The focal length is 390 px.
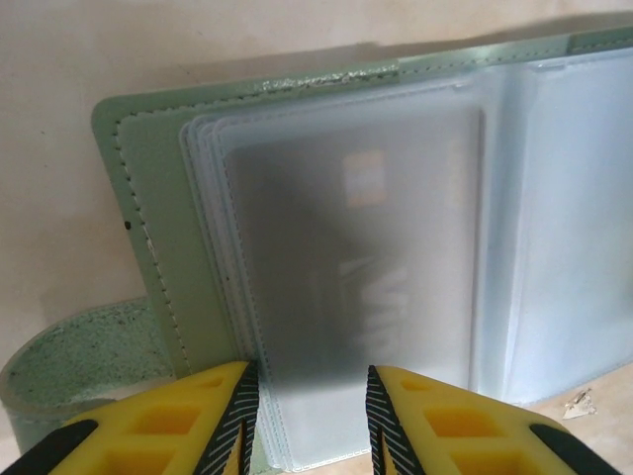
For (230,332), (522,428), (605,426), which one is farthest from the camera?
(605,426)

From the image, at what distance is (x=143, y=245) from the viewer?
0.250 ft

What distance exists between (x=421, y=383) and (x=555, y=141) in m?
0.062

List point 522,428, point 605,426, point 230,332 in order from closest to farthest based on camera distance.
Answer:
point 522,428
point 230,332
point 605,426

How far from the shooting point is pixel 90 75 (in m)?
0.068

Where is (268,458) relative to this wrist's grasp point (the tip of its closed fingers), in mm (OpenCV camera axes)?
(-12, 25, 12)

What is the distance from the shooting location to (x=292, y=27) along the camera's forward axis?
7.4cm

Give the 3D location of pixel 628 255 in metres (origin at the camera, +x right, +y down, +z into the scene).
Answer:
(0.091, 0.004, 0.110)

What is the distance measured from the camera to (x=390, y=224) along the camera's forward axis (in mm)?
86

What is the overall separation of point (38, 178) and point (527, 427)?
9.7cm

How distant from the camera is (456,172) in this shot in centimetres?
8.6

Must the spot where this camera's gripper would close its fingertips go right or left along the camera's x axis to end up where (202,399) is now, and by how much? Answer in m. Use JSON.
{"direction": "left", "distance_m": 0.021}

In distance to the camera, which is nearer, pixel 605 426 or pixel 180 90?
pixel 180 90

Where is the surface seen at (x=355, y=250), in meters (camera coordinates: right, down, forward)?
(0.010, 0.002, 0.087)

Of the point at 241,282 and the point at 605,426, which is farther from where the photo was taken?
the point at 605,426

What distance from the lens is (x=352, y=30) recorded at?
77 mm

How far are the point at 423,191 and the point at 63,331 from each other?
83 mm

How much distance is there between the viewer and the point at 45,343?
8.1 cm

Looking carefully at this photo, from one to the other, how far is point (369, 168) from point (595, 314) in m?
0.090

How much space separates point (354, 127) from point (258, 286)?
39 millimetres

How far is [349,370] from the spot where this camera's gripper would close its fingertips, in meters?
0.011

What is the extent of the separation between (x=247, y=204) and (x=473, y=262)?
5.7 centimetres

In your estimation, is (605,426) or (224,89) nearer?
(224,89)

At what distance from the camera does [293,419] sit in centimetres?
10.1

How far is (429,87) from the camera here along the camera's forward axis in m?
0.078

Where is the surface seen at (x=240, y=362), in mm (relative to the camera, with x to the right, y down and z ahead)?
(-16, 28, 88)

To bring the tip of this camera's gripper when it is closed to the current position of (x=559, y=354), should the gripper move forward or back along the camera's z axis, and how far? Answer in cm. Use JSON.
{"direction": "forward", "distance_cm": 2.3}
